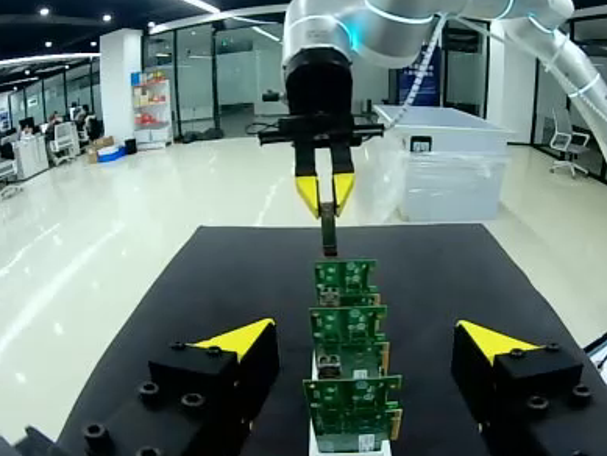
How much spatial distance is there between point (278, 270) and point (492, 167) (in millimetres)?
2310

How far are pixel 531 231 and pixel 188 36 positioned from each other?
6.240 metres

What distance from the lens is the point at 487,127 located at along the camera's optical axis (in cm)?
223.6

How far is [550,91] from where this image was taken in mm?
3900

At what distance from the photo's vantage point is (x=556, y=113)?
366.6cm

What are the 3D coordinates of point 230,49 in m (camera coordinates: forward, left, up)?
(5.255, 1.479, 3.156)

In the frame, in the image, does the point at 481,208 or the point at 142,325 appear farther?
the point at 481,208

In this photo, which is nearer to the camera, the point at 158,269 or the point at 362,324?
the point at 362,324

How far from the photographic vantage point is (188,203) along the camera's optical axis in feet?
10.639

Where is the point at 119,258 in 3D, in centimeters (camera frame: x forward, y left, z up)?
(229.3, 146.6, -25.6)

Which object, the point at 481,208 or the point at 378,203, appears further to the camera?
the point at 378,203

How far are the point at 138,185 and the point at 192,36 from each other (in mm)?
3201

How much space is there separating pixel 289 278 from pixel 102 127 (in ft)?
21.880

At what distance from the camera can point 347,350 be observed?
0.941 ft

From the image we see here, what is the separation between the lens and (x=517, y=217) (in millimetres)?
2548

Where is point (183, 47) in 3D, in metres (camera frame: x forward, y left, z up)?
(5.259, 2.447, 3.264)

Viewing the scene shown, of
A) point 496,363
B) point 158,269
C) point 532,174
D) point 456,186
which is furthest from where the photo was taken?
point 532,174

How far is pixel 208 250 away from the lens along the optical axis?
0.688m

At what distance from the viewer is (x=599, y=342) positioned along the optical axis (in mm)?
664

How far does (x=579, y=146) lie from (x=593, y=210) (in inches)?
66.37

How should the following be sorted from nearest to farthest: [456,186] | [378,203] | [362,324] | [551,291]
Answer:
[362,324] → [551,291] → [456,186] → [378,203]

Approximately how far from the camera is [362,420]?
0.725ft

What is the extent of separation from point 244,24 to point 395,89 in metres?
3.011
